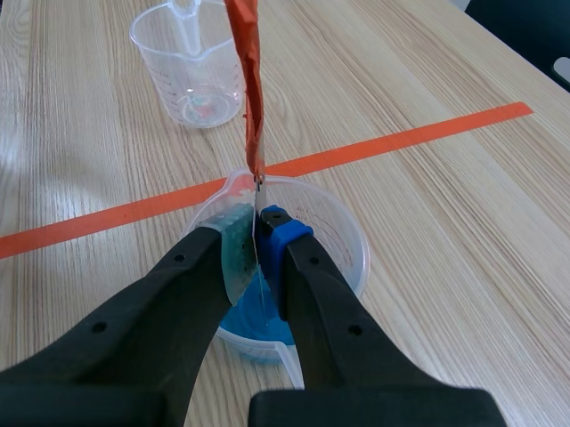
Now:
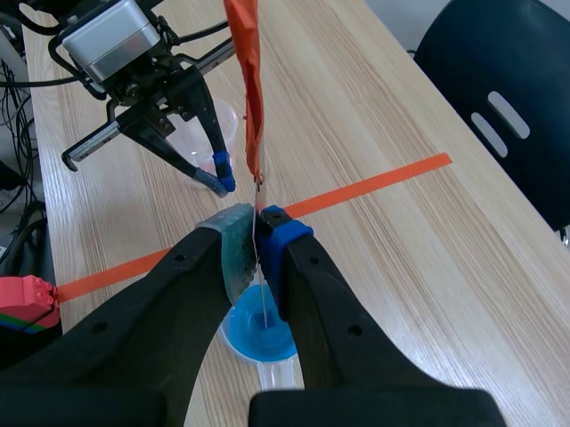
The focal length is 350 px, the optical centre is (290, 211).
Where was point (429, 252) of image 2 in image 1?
[522, 217]
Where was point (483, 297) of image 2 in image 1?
out of view
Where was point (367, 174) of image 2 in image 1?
[419, 122]
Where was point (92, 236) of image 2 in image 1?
[35, 183]
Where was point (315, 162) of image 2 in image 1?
[349, 107]
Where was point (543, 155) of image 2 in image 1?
out of view
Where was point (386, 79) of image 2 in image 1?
[432, 28]
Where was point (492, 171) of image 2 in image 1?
out of view
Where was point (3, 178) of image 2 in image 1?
out of view
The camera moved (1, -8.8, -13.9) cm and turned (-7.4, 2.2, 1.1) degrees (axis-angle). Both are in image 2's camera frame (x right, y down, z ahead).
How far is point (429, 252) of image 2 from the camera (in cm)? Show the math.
Match in image 1: (522, 217)
Lens distortion: small
Corrected for the turn = (522, 217) rotated by (7.4, -2.2, -1.1) degrees = (504, 168)
Disparity in y = 168 - 252 = -84 px
Pixels from centre = 168 - 211 = -43 px
Depth = (focal length * move down - pixels from centre * move ahead) / disparity = (350 * (-8.8) - (-43) * (-13.9)) / (-84) = (-3080 - 597.7) / (-84) = -3677.7 / (-84) = 43.8 cm
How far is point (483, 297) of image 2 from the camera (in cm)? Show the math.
Match in image 1: out of view, so can't triangulate
Depth ≈ 41.3 cm
